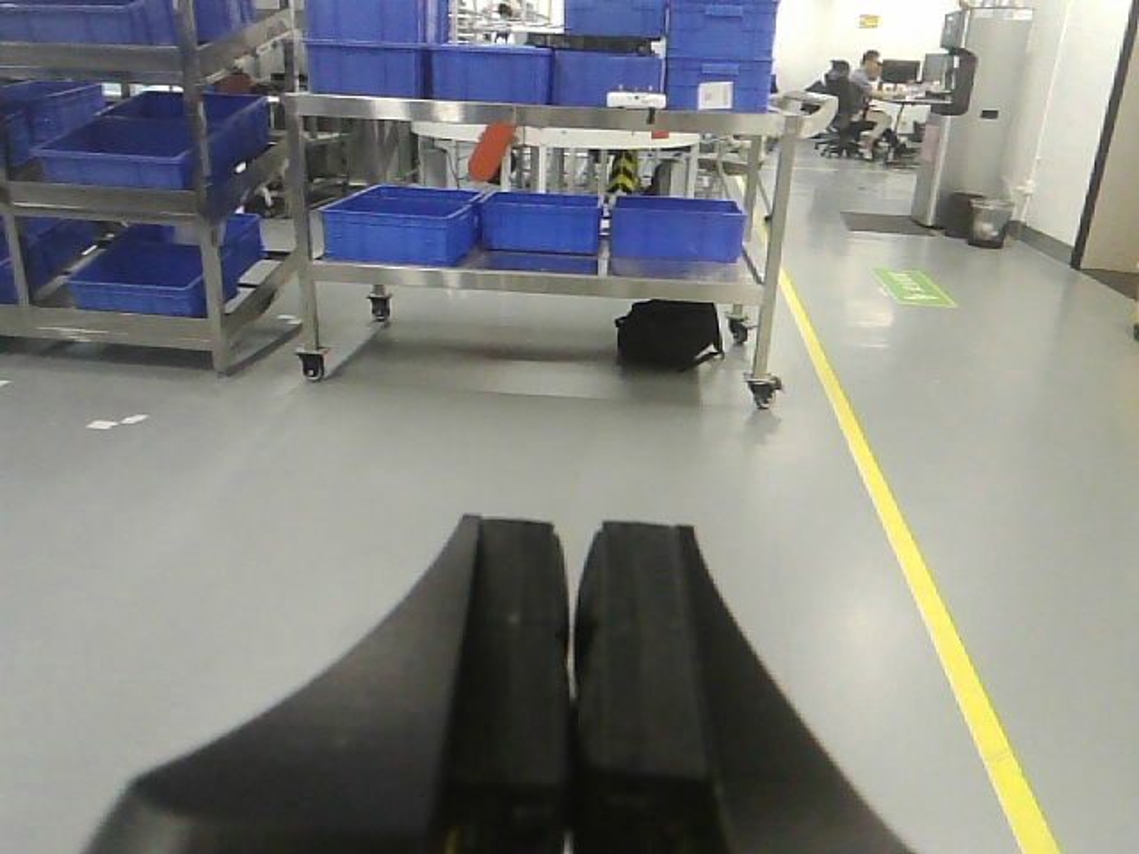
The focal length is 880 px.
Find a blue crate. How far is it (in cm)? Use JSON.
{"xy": [654, 226], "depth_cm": 288.6}
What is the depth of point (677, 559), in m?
0.10
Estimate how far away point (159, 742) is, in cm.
137.1
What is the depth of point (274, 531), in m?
1.95
